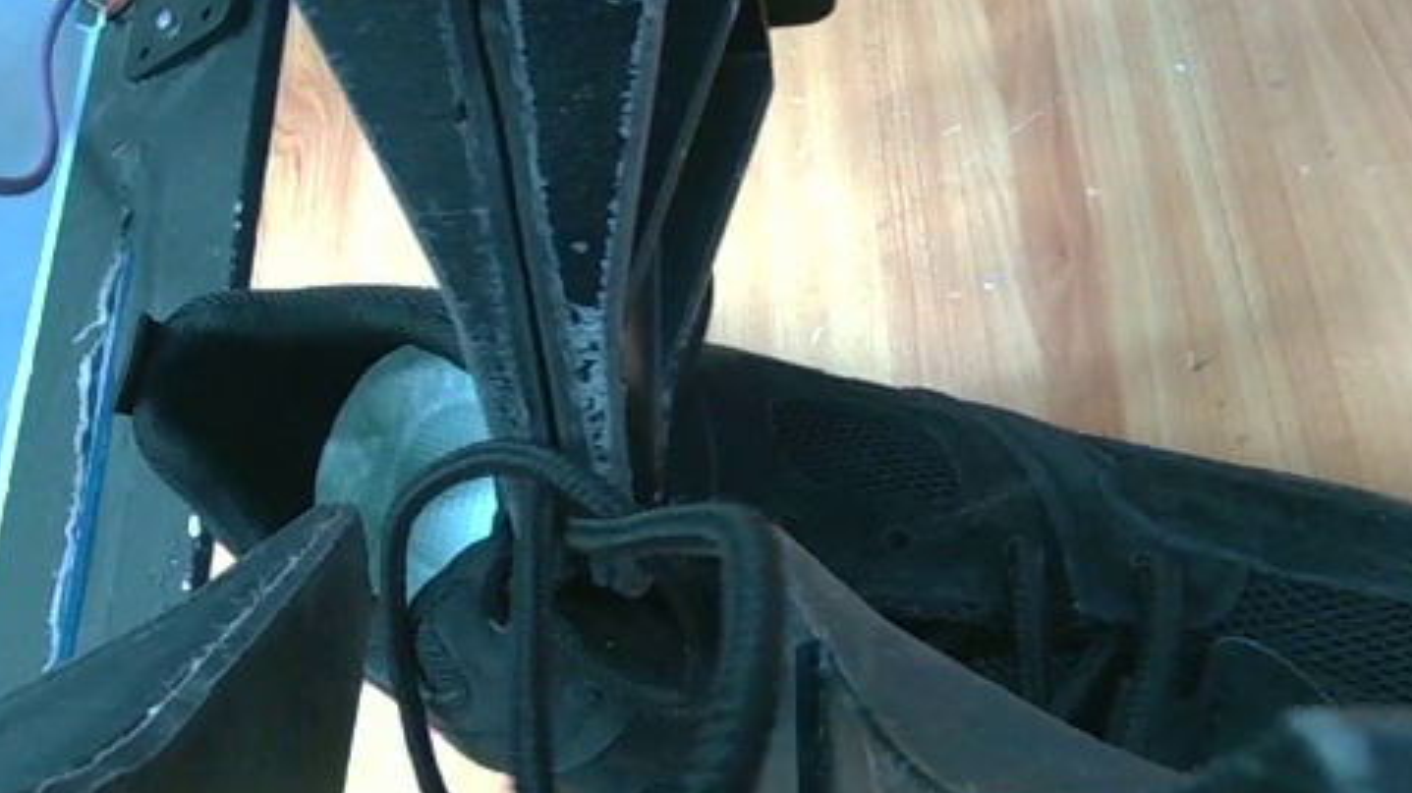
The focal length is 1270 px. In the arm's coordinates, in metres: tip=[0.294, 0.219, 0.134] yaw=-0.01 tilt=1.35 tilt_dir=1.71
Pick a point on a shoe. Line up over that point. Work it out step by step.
Shoe: at (1183, 596)
Spot straight below the gripper: (552, 547)
Gap right in the image ≈ 0.060 m
Gap up in the image ≈ -0.005 m
Image right, in the arm's axes = (cos(yaw), sin(yaw)) = (cos(-0.01), sin(-0.01)) = (1.000, -0.010)
Image up, in the arm's axes = (-sin(yaw), cos(yaw)) = (0.010, 1.000)
Move = gap right × image right + gap up × image up = 0.060 × (1.000, -0.010) + (-0.005) × (0.010, 1.000) = (0.060, -0.006) m
New position = tip + move = (0.294, 0.219) + (0.060, -0.006) = (0.354, 0.213) m
Distance to move = √(0.060² + (-0.006)²) = 0.060 m
Lined up before moving (within 0.02 m)? 0.060 ≥ 0.02, so no
